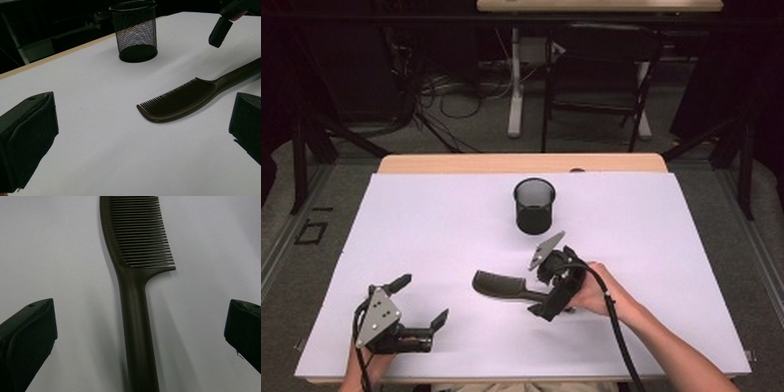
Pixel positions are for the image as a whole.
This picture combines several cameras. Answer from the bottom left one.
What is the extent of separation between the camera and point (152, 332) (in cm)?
13.5

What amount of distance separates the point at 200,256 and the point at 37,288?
136 millimetres

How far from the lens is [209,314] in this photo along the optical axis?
0.138 metres

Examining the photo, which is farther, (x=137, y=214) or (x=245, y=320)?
(x=137, y=214)

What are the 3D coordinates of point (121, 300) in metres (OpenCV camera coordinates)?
(-0.006, 0.004, 0.129)

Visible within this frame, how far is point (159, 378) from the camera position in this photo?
128mm

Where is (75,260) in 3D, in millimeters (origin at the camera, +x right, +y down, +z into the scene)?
(-46, -28, 147)

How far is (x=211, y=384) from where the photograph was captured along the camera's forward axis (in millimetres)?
127

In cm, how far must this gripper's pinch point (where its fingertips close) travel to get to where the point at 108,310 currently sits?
3.5

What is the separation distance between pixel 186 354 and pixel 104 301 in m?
0.073

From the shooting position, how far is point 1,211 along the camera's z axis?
15.7cm

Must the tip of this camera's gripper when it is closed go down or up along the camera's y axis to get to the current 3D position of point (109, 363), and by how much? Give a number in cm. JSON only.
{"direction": "down", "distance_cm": 4.4}

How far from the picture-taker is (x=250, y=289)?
143 millimetres

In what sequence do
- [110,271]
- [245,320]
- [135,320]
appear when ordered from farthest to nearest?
[110,271]
[135,320]
[245,320]

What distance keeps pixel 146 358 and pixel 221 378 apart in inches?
2.33

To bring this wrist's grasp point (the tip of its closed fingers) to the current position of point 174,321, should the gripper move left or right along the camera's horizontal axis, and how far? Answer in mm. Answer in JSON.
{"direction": "right", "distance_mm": 28}

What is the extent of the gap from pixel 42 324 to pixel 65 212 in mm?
122

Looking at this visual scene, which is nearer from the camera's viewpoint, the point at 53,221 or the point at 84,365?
the point at 84,365

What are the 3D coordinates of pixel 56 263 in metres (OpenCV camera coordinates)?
(-0.062, -0.026, 0.146)

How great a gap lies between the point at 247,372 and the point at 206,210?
135mm

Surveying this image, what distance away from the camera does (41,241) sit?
0.494 ft

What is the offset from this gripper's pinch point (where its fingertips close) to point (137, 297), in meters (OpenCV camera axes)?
(-0.001, -0.004, 0.013)

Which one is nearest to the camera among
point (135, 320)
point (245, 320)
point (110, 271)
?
point (245, 320)

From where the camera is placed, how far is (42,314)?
0.073 m

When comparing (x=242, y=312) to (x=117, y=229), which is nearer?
(x=242, y=312)

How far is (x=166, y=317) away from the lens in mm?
137
